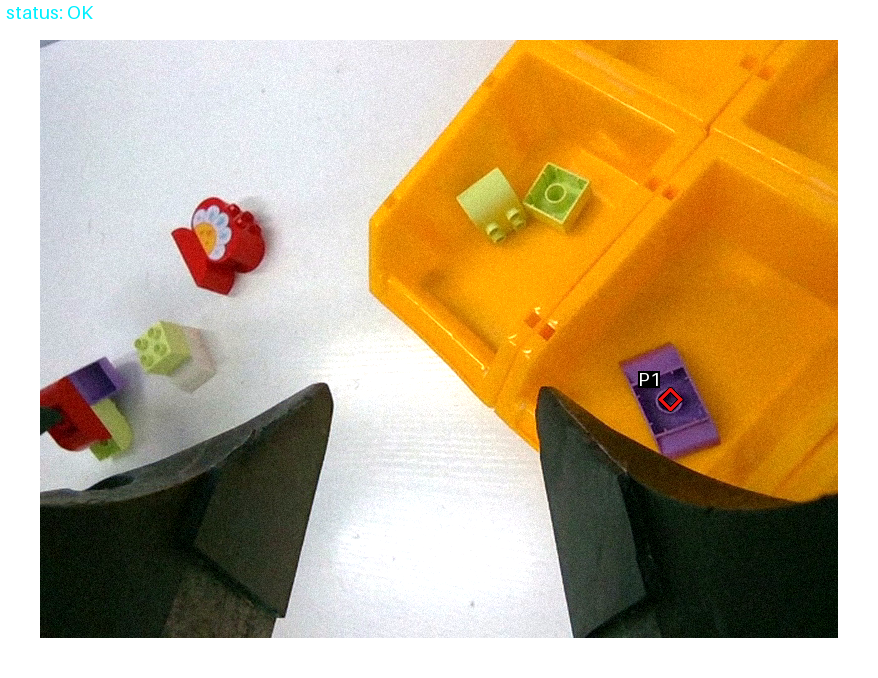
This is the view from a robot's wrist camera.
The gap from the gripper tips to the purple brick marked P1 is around 17.2 centimetres.
